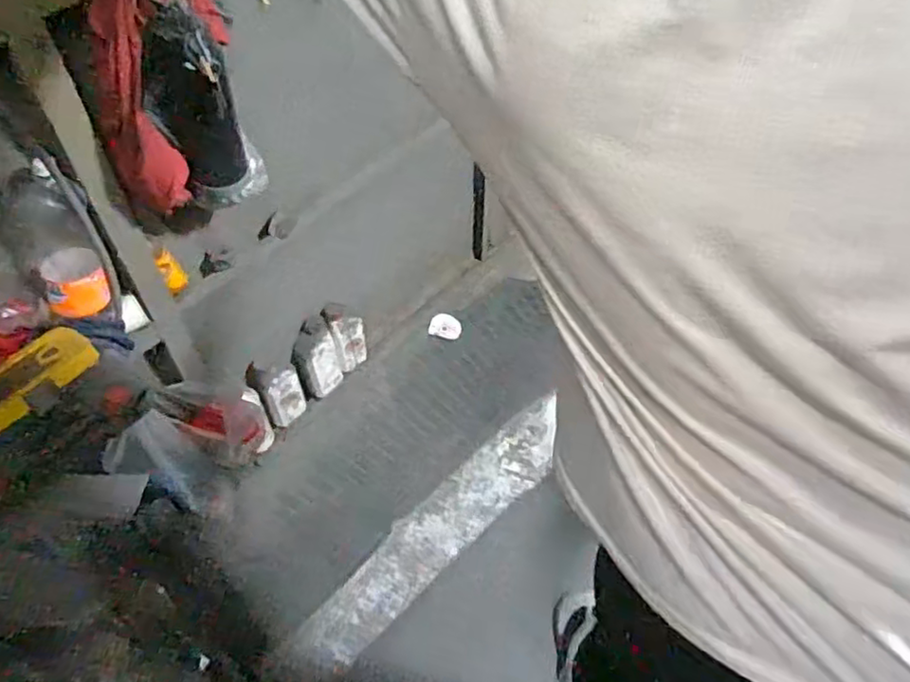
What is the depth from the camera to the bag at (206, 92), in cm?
95.5
